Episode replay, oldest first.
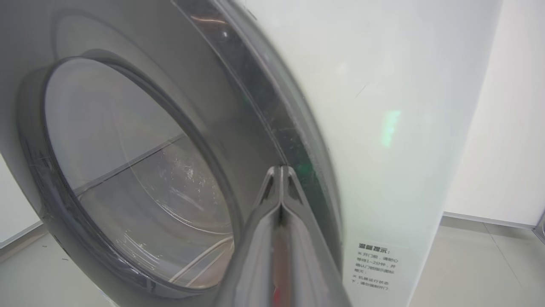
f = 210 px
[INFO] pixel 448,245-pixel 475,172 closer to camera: pixel 475,172
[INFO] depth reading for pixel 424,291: 0.564 m
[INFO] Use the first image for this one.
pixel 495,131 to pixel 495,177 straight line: 0.140 m
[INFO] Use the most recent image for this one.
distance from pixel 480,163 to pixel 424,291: 0.381 m
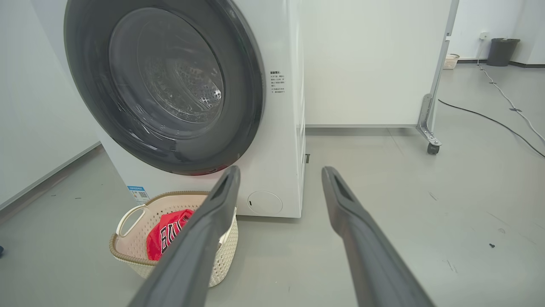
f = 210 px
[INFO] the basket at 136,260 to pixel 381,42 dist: 1.015 m
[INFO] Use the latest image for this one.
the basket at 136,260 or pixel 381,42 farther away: pixel 381,42
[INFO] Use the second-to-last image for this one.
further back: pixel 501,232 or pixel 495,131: pixel 501,232
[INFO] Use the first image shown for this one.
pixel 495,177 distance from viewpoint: 0.542 m
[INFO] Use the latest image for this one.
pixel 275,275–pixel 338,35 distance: 0.851 m
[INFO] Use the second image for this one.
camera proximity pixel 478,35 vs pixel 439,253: pixel 439,253
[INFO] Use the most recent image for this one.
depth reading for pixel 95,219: 0.732 m
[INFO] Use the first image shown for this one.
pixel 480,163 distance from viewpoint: 0.543 m
